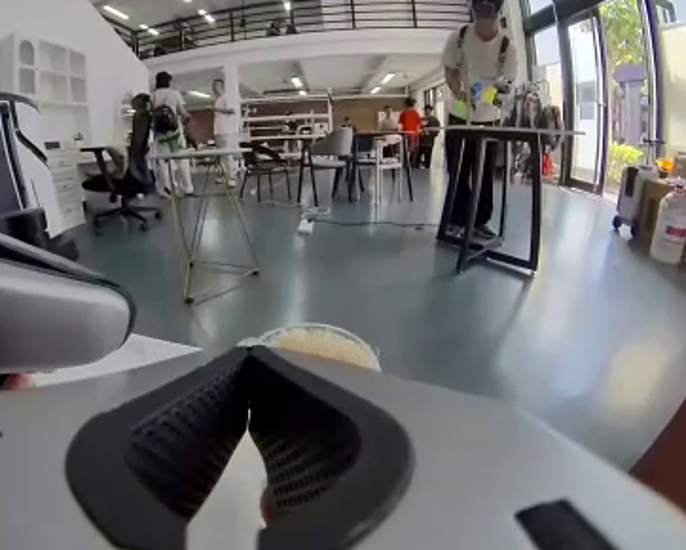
<question>I'm trying to figure out if the spot at (234, 243) or the spot at (296, 220) is closer to the camera. Which?</question>
<answer>spot at (234, 243)</answer>
<question>If I drew a straight line from the spot at (340, 340) to the spot at (307, 16), how long would it be in m?</question>
<answer>6.51</answer>
<question>If you measured from the camera, would the spot at (307, 16) or the spot at (340, 340) be closer?</question>
<answer>spot at (340, 340)</answer>
<question>How far away from the viewer does the spot at (340, 319) sit in m?</question>
<answer>1.22</answer>
<question>More than 0.85 metres between the camera and the spot at (338, 268)?</question>
<answer>yes</answer>
<question>What is the distance between the camera and the spot at (97, 188) in m?</question>
<answer>1.61</answer>
